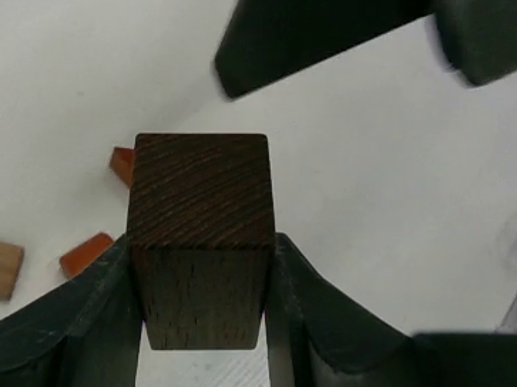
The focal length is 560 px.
The physical width of the small dark brown wooden cube comes out to 31 millimeters.
Looking through the camera, the small dark brown wooden cube is about 119 millimeters away.
